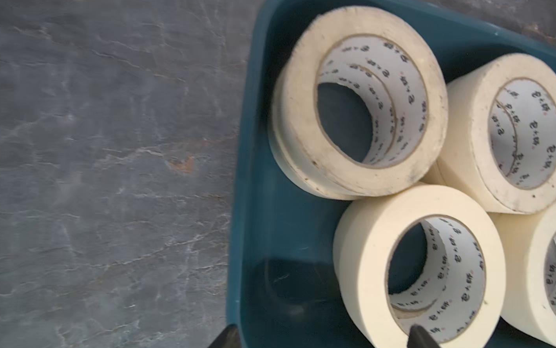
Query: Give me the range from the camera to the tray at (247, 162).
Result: 155 mm.
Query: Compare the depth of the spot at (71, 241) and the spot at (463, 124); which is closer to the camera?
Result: The spot at (463, 124).
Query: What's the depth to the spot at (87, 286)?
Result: 208 mm.
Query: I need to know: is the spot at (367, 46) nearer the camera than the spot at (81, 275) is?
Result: Yes.
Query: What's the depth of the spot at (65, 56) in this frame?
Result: 222 mm.
